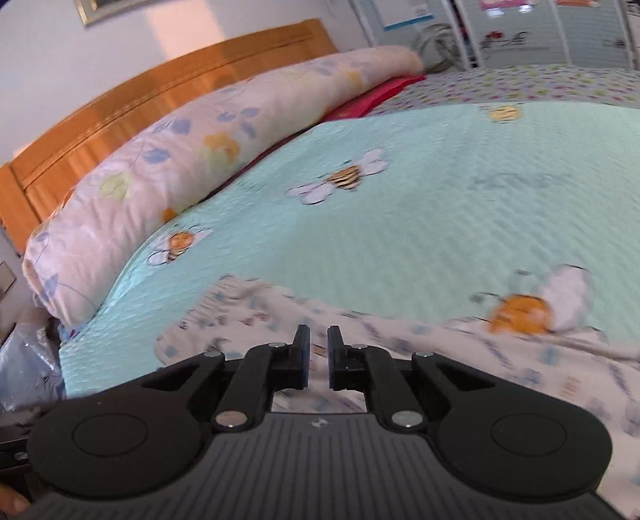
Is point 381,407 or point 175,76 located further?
point 175,76

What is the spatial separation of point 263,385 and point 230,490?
36mm

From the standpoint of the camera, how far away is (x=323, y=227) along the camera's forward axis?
1.240 feet

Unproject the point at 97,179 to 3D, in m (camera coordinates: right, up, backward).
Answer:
(-0.480, 0.178, -0.487)

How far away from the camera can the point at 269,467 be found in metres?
0.043

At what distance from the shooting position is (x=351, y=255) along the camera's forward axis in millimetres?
311

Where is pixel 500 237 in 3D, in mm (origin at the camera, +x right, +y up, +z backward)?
(165, 23, -240)

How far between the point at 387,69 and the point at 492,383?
1.270m

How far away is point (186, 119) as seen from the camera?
583mm

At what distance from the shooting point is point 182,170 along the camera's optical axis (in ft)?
1.744

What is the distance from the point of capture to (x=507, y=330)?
174 mm

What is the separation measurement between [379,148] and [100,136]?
2.868ft

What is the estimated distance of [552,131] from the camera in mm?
345

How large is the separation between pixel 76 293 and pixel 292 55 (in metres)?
1.375

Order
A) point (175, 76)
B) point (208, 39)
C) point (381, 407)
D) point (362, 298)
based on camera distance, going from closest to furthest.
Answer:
point (381, 407) → point (362, 298) → point (175, 76) → point (208, 39)

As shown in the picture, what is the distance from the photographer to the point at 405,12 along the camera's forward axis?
61.70 inches

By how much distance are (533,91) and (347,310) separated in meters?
0.799

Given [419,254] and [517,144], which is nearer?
[419,254]

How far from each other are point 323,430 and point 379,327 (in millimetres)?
138

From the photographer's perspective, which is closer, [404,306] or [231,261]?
[404,306]

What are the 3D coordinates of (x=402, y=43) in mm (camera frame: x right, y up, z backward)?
(623, 1684, -1791)

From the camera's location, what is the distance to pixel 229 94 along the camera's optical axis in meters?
0.647

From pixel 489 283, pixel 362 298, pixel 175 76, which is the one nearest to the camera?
pixel 489 283
